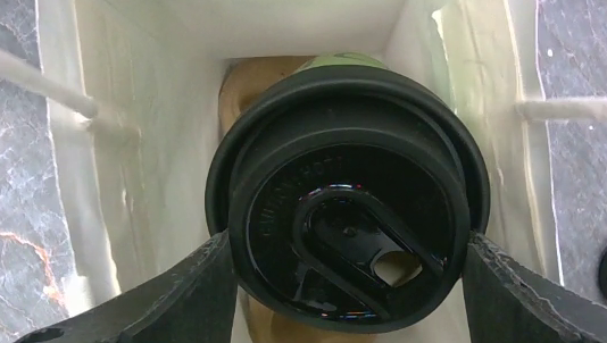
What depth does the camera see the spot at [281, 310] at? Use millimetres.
150 mm.
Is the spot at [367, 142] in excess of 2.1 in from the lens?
Yes
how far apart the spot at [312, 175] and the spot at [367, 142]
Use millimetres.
Looks like 18 mm.
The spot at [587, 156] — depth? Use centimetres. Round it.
About 52 cm from the camera.
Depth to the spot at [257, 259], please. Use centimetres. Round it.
The spot at [257, 259] sits about 15 cm away.
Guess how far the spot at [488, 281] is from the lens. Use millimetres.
Roughly 109 mm from the viewpoint.
